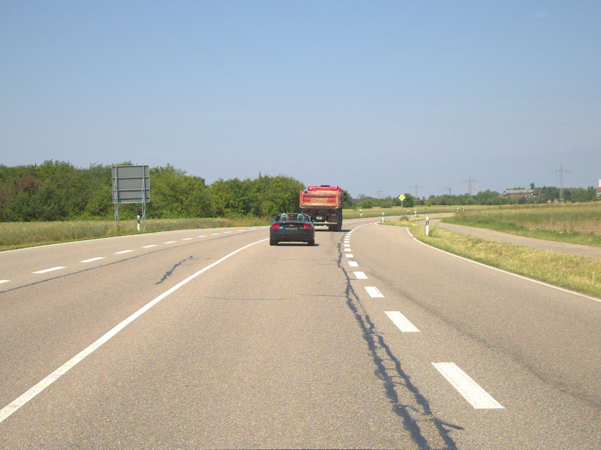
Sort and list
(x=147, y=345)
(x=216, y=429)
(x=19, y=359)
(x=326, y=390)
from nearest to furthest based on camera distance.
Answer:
(x=216, y=429) → (x=326, y=390) → (x=19, y=359) → (x=147, y=345)

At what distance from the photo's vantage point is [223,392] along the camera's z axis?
10.6 m

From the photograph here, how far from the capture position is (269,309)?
62.3ft

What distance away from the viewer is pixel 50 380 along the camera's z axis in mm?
11164

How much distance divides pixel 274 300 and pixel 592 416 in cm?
1149

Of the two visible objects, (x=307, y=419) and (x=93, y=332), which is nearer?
(x=307, y=419)

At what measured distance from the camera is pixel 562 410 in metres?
9.88

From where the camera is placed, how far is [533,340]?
15.0 meters

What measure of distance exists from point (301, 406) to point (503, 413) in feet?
4.99

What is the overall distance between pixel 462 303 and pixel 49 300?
257 inches

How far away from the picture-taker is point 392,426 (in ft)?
29.4

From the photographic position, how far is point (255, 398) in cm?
1033

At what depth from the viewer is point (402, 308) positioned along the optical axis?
64.3 feet

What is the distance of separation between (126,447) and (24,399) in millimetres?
2162

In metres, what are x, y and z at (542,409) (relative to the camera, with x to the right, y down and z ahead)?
(1.85, 1.40, 9.81)

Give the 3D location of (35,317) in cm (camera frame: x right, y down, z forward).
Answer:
(-358, 125, 1735)

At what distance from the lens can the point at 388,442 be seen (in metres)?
8.46

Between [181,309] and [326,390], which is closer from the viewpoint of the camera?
[326,390]

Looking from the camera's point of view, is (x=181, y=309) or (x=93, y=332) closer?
(x=93, y=332)

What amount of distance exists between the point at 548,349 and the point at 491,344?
29.4 inches

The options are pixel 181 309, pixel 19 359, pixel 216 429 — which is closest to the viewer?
pixel 216 429

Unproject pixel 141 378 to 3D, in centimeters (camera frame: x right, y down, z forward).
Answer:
(-142, 136, 1150)

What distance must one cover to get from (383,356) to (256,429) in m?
4.82
